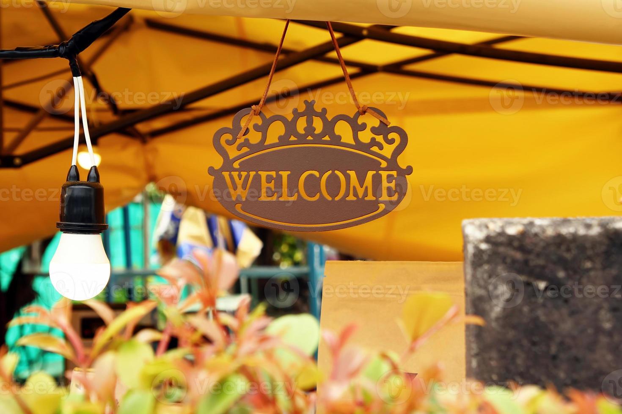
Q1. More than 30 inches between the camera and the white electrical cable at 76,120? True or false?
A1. True

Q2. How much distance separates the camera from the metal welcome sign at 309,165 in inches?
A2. I'd say 45.4 inches.

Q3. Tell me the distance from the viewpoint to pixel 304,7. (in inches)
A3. 39.0 inches.

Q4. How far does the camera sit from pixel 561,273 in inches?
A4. Depth: 29.9 inches.

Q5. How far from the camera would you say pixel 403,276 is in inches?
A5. The depth is 50.7 inches.

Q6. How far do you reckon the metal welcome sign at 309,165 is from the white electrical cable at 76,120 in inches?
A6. I get 12.7 inches.

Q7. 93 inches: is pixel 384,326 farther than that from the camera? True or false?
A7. False

